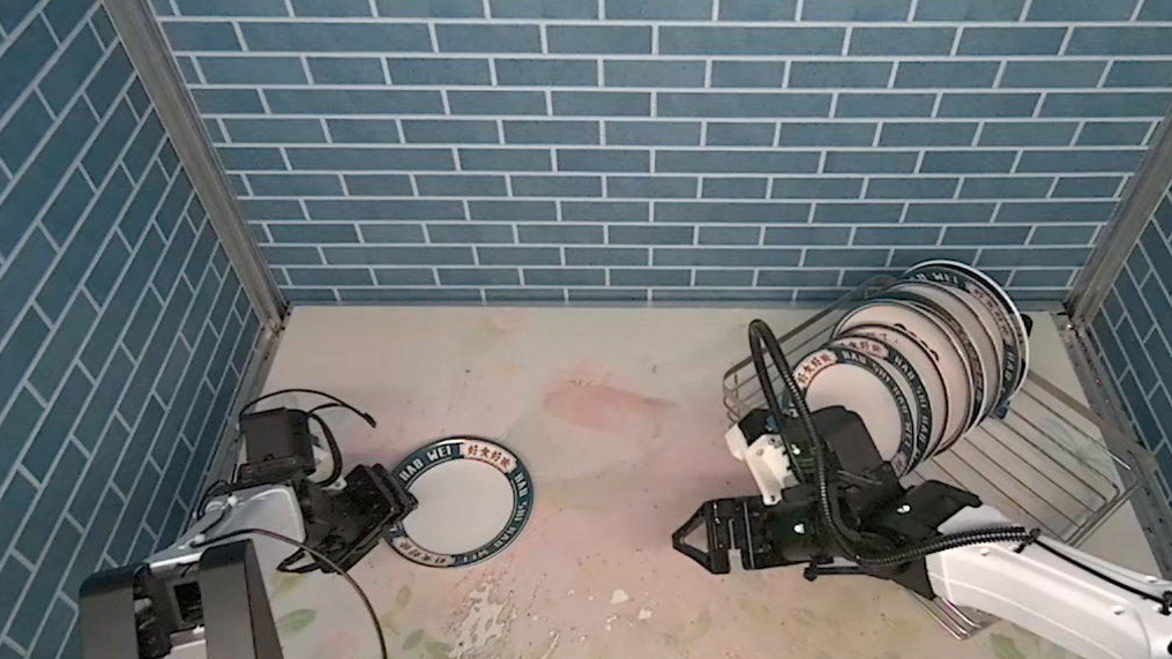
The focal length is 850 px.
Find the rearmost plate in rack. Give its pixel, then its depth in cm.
(954, 264), 100.6 cm
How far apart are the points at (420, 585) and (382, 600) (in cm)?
4.4
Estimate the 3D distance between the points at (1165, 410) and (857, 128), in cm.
53.4
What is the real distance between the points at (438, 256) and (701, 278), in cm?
37.8
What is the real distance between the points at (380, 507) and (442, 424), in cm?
24.9
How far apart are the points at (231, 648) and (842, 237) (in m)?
0.932
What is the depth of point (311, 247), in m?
1.196
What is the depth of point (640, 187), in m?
1.113
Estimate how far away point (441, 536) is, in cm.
97.3
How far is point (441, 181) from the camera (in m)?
1.106
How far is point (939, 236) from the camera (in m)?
1.182
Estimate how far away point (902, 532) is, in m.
0.623
